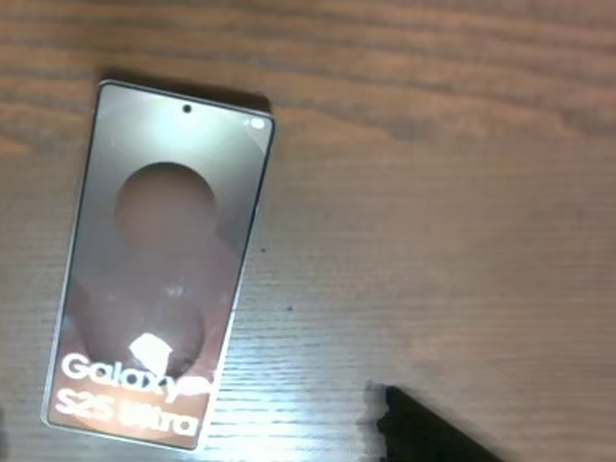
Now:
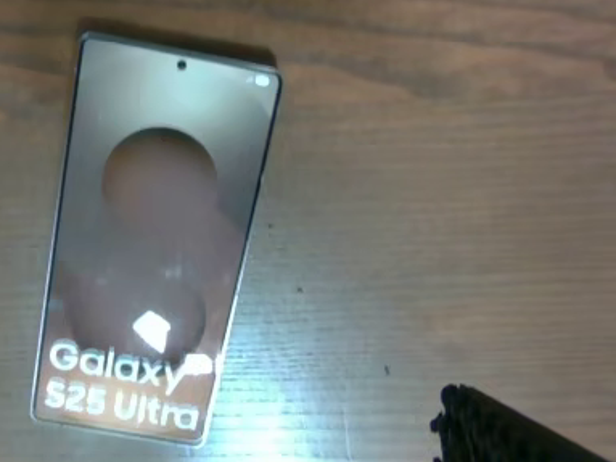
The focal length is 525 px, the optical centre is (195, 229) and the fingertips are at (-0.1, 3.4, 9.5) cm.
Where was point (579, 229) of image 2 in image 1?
[543, 259]
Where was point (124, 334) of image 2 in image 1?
[131, 346]
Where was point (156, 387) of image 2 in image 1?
[158, 395]
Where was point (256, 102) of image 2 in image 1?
[252, 141]
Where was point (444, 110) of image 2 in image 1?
[420, 151]
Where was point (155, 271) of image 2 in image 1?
[159, 290]
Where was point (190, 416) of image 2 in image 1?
[189, 423]
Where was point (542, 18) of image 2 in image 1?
[505, 73]
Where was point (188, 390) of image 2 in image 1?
[188, 399]
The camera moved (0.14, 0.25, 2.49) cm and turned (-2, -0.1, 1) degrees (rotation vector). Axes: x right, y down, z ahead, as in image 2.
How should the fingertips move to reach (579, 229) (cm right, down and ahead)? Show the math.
In image 1: (543, 259)
Lens distortion: small
Without the rotation = (543, 259) rotated by (2, 0.1, -1) degrees = (544, 235)
Shift in x = 544 − 579 = -35 px
Pixels from centre = 544 − 195 = 349 px
Depth = (focal length × move right − pixels from centre × move ahead) ÷ shift = (525 × 0.14 − 349 × 2.49) ÷ (-35) = (73.5 − 869.01) ÷ (-35) = -795.51 ÷ (-35) = 22.7 cm
Right of the camera ≈ 16.8 cm
Down from the camera ≈ 0.0 cm
From the fingertips = (right, down, depth) − fingertips = (16.8, 0.0, 22.7) − (-0.1, 3.4, 9.5) = (16.9, -3.4, 13.2) cm
Would closing now pinch that exact spot? no
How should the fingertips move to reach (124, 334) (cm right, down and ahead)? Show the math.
In image 1: (131, 346)
Lens distortion: small
Without the rotation = (131, 346) rotated by (2, 0.1, -1) degrees = (134, 328)
Shift in x = 134 − 124 = 10 px
Pixels from centre = 134 − 195 = -61 px
Depth = (focal length × move right − pixels from centre × move ahead) ÷ shift = (525 × 0.14 − (-61) × 2.49) ÷ 10 = (73.5 − (-151.89)) ÷ 10 = 225.39 ÷ 10 = 22.5 cm
Right of the camera = (x − centre x) × depth ÷ focal length = (124 − 195) × 22.5 ÷ 525 = -3.0 cm
Down from the camera = (y − centre y) × depth ÷ focal length = (334 − 229) × 22.5 ÷ 525 = 4.5 cm
From the fingertips = (right, down, depth) − fingertips = (-3.0, 4.5, 22.5) − (-0.1, 3.4, 9.5) = (-2.9, 1.1, 13.0) cm
Would closing now pinch that exact spot? no
